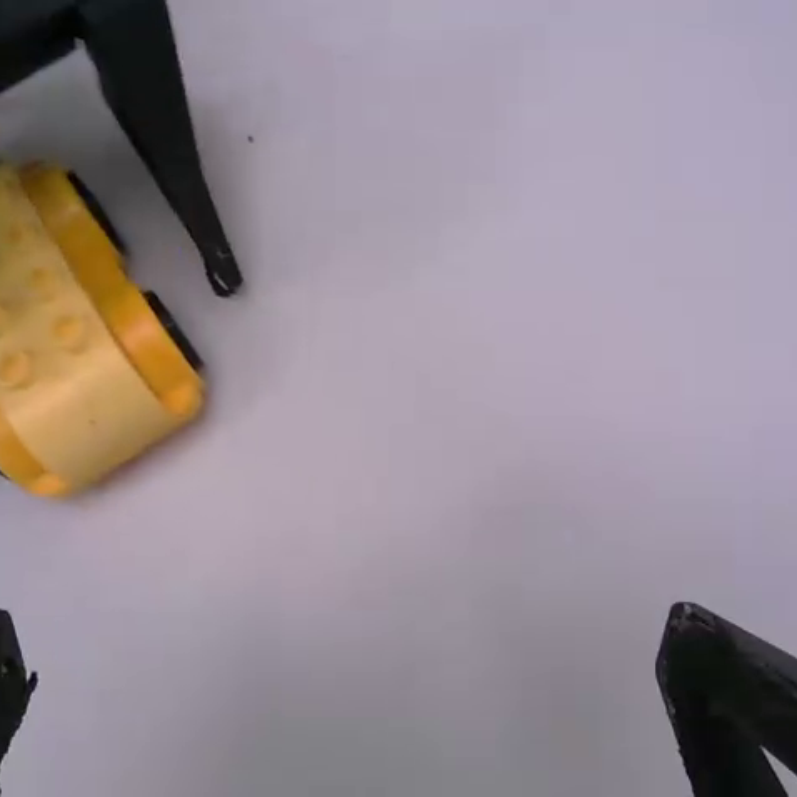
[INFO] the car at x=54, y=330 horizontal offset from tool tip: Left: 72 mm.
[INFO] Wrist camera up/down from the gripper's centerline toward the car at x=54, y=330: Up.
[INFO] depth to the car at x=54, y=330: 162 mm.
